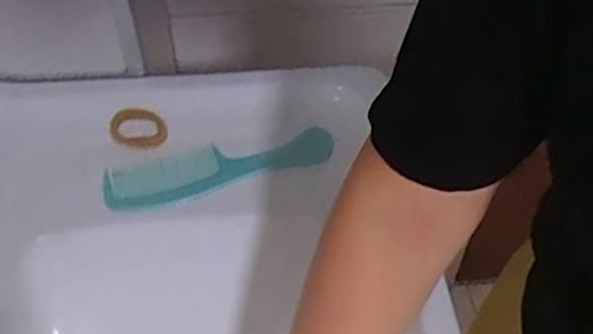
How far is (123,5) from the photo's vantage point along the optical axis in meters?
0.611

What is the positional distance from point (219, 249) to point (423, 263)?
255 millimetres

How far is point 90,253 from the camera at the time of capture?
1.839 feet

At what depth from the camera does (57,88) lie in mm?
638

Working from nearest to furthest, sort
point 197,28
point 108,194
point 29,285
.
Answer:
point 29,285, point 108,194, point 197,28

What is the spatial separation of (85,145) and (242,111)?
0.154 metres

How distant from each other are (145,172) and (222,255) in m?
0.107

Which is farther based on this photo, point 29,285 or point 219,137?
point 219,137

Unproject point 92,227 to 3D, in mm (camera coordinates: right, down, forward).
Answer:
(-183, 54, 570)

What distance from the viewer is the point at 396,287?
40.1 centimetres

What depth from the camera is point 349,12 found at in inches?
35.81

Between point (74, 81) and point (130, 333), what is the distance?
0.851 ft

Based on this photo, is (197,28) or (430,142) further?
(197,28)

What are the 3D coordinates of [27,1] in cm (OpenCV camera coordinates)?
(-25.2, -15.6, 59.7)

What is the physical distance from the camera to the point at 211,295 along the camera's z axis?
603 millimetres

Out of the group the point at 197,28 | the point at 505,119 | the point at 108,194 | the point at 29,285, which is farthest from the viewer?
the point at 197,28

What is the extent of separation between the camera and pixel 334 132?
618 mm

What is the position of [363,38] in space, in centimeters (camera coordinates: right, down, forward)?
(9.8, -18.9, 94.1)

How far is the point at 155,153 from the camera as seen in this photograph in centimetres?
61.6

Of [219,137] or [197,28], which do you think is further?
[197,28]

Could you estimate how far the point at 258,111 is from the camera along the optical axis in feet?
2.065

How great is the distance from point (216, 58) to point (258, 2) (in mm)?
126

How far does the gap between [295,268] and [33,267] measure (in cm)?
22.8
